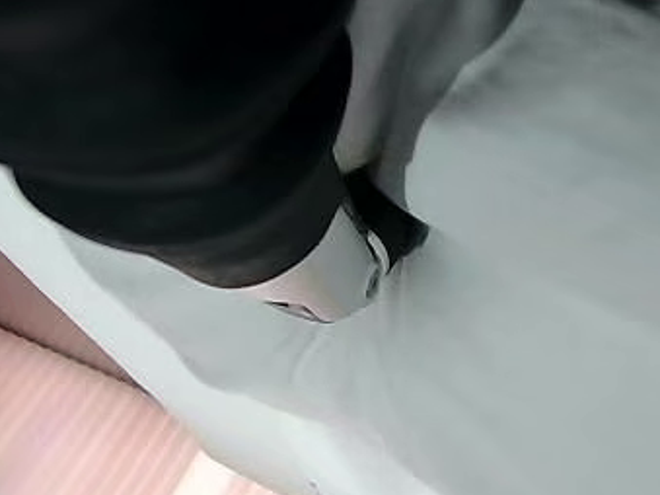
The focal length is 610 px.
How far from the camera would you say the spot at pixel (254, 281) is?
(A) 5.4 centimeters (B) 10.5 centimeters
B
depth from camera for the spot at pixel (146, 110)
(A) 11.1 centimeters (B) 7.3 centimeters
B
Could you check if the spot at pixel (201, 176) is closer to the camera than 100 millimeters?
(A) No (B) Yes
B
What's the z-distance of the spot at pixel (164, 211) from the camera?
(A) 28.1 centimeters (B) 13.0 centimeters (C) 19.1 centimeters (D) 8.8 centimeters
D
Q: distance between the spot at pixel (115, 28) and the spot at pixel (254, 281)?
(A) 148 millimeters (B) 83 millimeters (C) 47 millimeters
C
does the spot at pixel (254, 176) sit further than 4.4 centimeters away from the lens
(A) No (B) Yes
B
